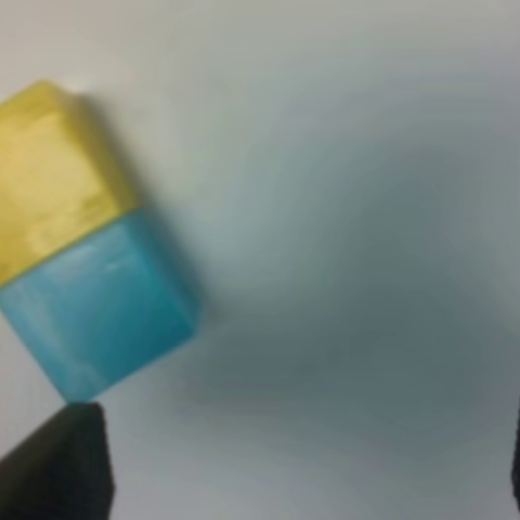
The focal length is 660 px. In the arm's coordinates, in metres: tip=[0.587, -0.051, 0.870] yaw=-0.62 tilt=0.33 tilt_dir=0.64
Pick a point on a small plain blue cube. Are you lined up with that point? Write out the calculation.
Small plain blue cube: at (101, 309)
Spot straight below the gripper: (247, 324)
Error right in the picture ≈ -0.043 m
Error up in the picture ≈ 0.011 m
Picture right, in the arm's axes = (cos(yaw), sin(yaw)) = (cos(-0.62), sin(-0.62)) = (0.814, -0.581)
Picture up, in the arm's axes = (-sin(yaw), cos(yaw)) = (0.581, 0.814)
Move = error right × picture right + error up × picture up = -0.043 × (0.814, -0.581) + 0.011 × (0.581, 0.814) = (-0.029, 0.034) m
New position = tip + move = (0.587, -0.051) + (-0.029, 0.034) = (0.558, -0.017) m
Length of the move = √((-0.029)² + 0.034²) = 0.045 m
Lined up (within 0.02 m)? 0.045 ≥ 0.02, so no
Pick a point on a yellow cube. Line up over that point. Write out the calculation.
Yellow cube: at (28, 179)
Spot straight below the gripper: (247, 324)
Error right in the picture ≈ -0.060 m
Error up in the picture ≈ 0.047 m
Picture right, in the arm's axes = (cos(yaw), sin(yaw)) = (cos(-0.62), sin(-0.62)) = (0.814, -0.581)
Picture up, in the arm's axes = (-sin(yaw), cos(yaw)) = (0.581, 0.814)
Move = error right × picture right + error up × picture up = -0.060 × (0.814, -0.581) + 0.047 × (0.581, 0.814) = (-0.022, 0.073) m
New position = tip + move = (0.587, -0.051) + (-0.022, 0.073) = (0.565, 0.022) m
Length of the move = √((-0.022)² + 0.073²) = 0.076 m
Lined up already (within 0.02 m)? 0.076 ≥ 0.02, so no
